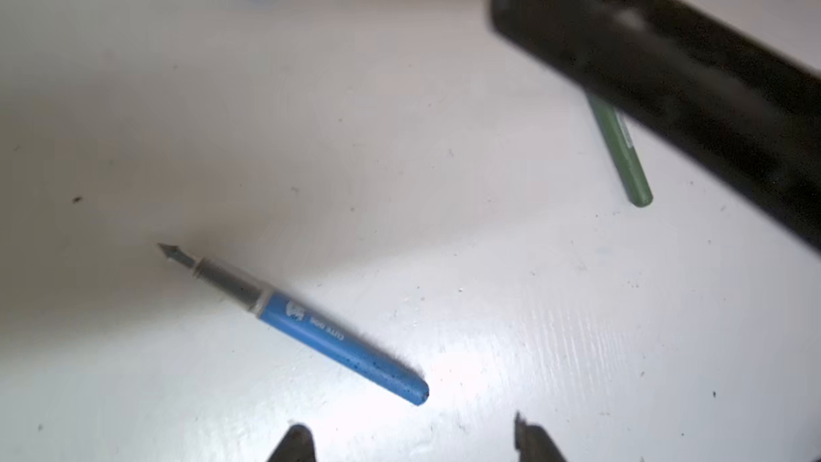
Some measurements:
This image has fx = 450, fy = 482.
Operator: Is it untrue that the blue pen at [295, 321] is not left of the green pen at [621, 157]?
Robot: yes
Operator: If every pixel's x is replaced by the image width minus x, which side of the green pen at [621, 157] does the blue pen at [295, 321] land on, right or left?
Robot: right
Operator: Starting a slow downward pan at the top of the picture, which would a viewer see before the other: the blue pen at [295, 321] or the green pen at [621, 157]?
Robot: the green pen
